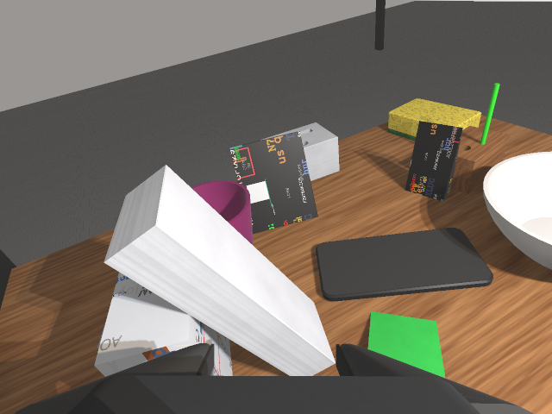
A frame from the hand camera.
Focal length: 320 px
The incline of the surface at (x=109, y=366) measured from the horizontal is 89°.
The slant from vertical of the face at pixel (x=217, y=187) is 9°.
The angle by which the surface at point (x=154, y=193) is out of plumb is 65°.
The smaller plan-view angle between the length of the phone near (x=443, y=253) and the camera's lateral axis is 0°.
